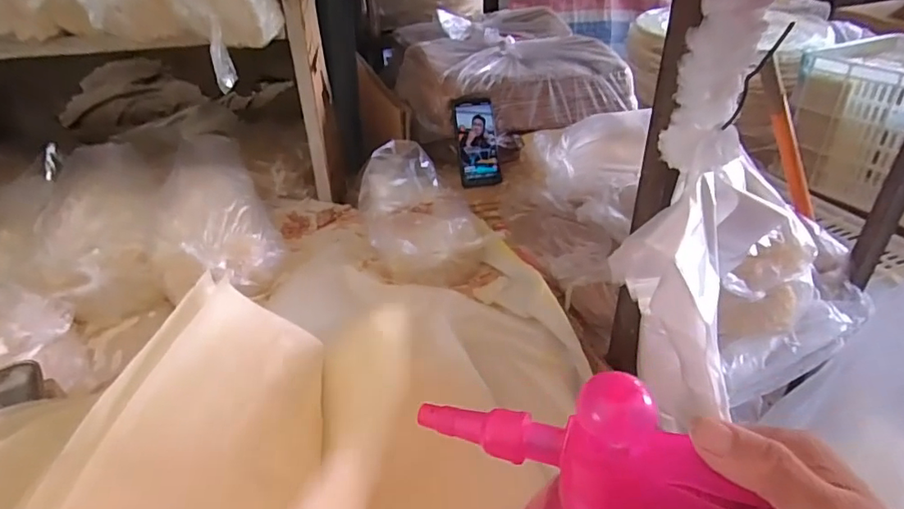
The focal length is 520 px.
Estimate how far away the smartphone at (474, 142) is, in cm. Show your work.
Edges: (471, 98), (483, 186)
Physical size across the view ≈ 16.5 cm
Size in pixels = √((483 − 471)² + (186 − 98)²) = 89 px
Distance from the camera = focal length × physical size / size in pixels = 520 × 16.5 / 89 = 96.4 cm
